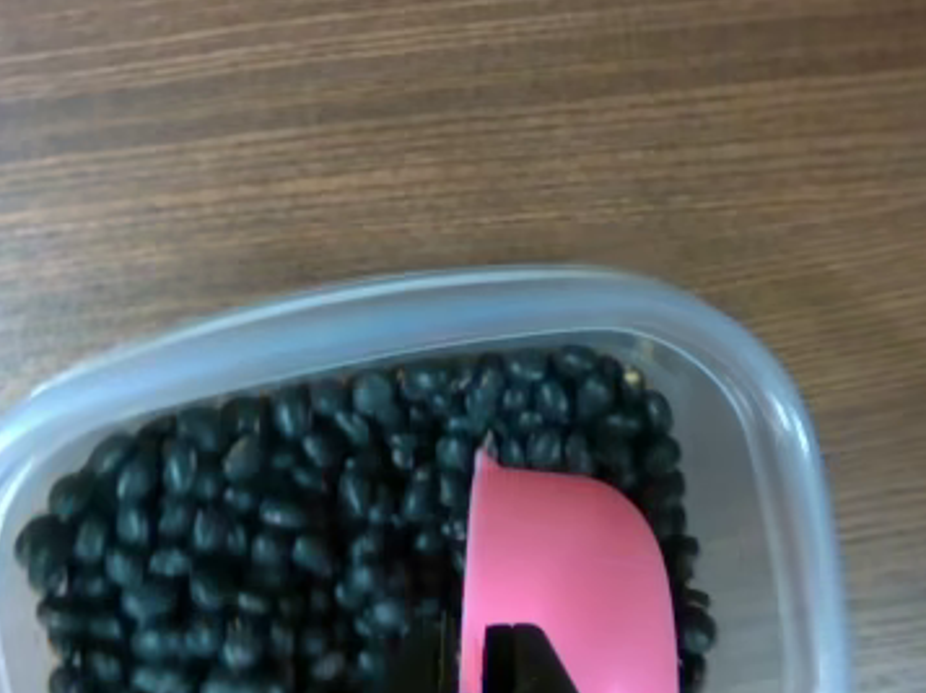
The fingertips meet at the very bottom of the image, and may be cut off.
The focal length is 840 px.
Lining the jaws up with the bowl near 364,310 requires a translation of two centimetres to the left and two centimetres up.
